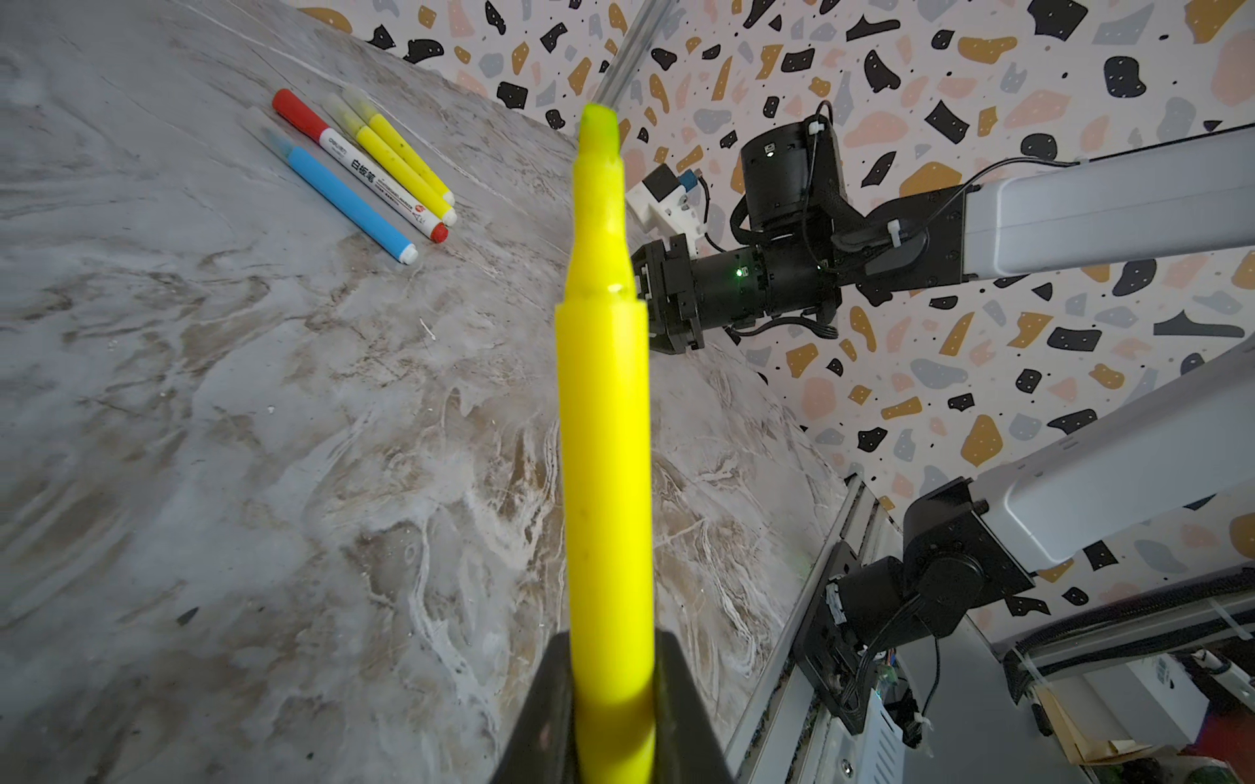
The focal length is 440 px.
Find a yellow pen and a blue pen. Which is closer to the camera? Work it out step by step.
Yellow pen: pixel (599, 317), depth: about 6.2 cm
Blue pen: pixel (263, 129), depth: about 31.4 cm
Compare the depths: 6.2 < 31.4
Closer: yellow pen
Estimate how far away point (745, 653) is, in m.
0.314
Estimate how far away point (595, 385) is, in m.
0.063
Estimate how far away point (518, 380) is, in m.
0.328
